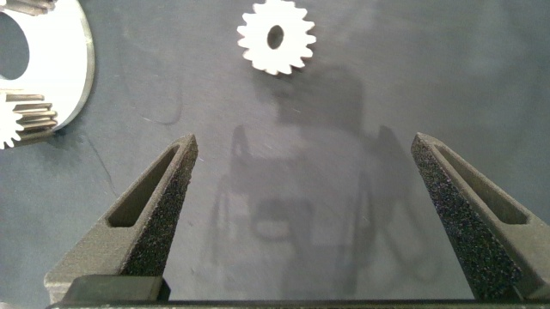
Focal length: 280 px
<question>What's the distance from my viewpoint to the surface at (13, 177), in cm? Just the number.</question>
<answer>24.3</answer>
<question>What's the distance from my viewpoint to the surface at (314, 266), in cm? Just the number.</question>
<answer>22.4</answer>
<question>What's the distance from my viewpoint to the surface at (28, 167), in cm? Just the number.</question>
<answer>23.9</answer>
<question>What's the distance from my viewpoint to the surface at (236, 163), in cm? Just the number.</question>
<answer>21.3</answer>
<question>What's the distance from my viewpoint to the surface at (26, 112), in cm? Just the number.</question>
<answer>19.5</answer>
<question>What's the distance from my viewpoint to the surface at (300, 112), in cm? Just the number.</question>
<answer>19.8</answer>
